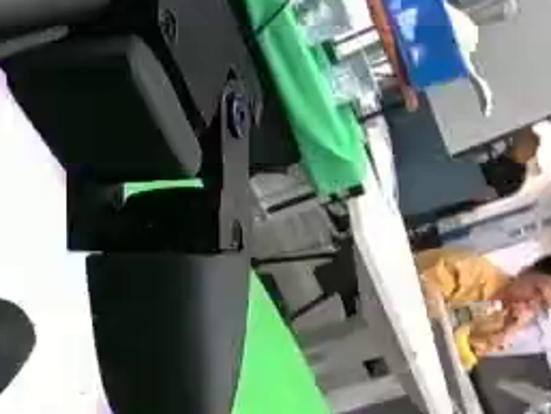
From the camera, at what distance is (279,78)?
102.9 cm

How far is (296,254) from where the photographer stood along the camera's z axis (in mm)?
3383

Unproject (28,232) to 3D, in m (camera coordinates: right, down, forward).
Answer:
(-0.113, 0.012, 0.377)

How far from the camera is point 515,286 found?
9.689ft

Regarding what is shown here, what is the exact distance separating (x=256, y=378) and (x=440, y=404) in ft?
2.816

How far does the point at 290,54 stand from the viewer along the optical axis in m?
1.020

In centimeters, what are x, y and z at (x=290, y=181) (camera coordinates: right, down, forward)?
(1.6, -3.3, 112.9)

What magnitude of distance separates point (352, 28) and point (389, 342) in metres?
0.494

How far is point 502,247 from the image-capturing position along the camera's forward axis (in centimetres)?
565.7

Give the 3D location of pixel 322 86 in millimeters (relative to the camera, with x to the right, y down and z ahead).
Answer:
(54, -147, 1067)

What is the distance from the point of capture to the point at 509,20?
62.35 inches

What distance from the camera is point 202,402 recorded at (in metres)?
0.139

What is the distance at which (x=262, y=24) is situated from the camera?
994 millimetres

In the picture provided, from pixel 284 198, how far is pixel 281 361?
43.5cm

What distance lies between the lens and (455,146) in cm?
143.1
